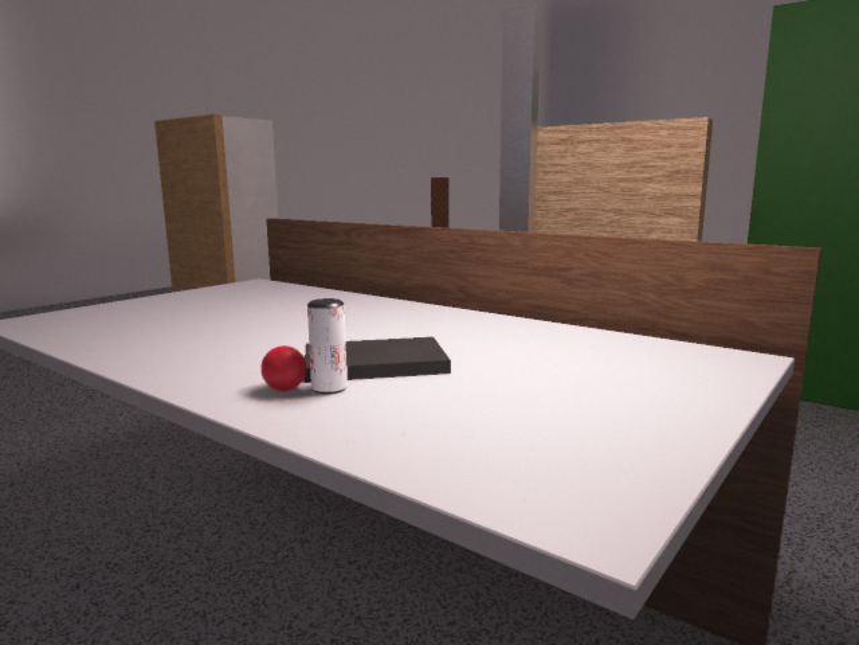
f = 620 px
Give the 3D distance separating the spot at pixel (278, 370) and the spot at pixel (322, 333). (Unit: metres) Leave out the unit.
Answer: 0.08
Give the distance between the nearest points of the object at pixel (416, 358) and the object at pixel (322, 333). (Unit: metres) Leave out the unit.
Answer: 0.01
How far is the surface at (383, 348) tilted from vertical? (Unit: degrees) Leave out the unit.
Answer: 90
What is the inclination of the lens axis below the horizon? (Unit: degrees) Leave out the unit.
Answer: 13
